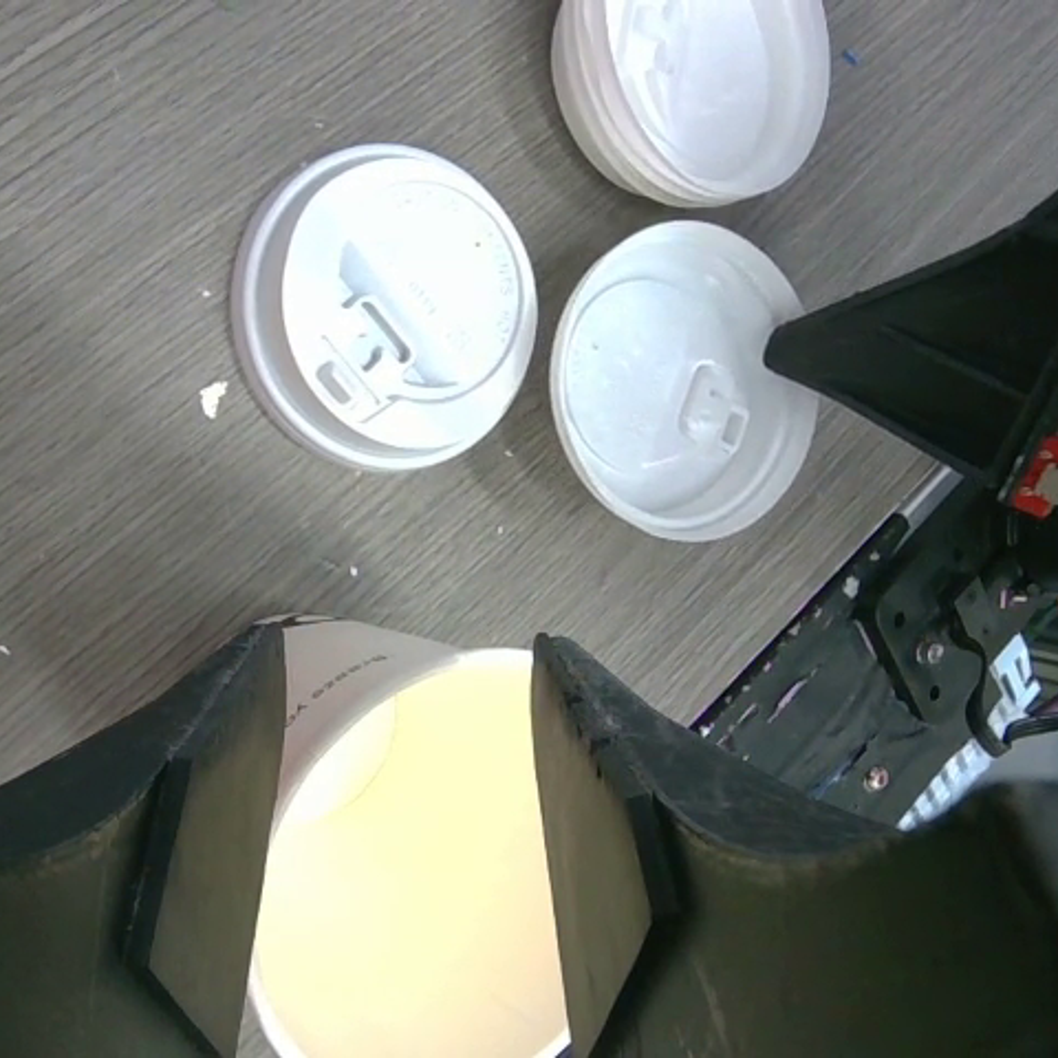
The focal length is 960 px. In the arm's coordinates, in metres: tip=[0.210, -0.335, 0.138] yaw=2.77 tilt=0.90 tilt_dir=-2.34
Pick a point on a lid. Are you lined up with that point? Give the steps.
Lid: at (384, 292)
Going straight down, the gripper lands at: (211, 574)
Gap right in the picture ≈ 0.042 m
Gap up in the picture ≈ 0.075 m
Picture right, in the arm's axes = (cos(yaw), sin(yaw)) = (cos(2.77), sin(2.77)) = (-0.932, 0.363)
Picture up, in the arm's axes = (-sin(yaw), cos(yaw)) = (-0.363, -0.932)
Move = gap right × picture right + gap up × picture up = 0.042 × (-0.932, 0.363) + 0.075 × (-0.363, -0.932) = (-0.066, -0.055) m
Target = tip + move = (0.210, -0.335) + (-0.066, -0.055) = (0.144, -0.390) m
Length of the move = √((-0.066)² + (-0.055)²) = 0.086 m
Lined up (within 0.02 m)? 0.086 ≥ 0.02, so no
